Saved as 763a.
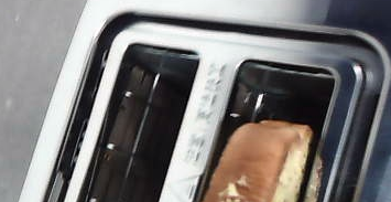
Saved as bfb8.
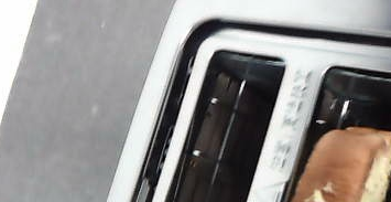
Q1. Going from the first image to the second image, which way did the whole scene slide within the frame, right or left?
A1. right

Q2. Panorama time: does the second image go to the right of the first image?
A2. no

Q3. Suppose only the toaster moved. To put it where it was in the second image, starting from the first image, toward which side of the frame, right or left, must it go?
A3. right

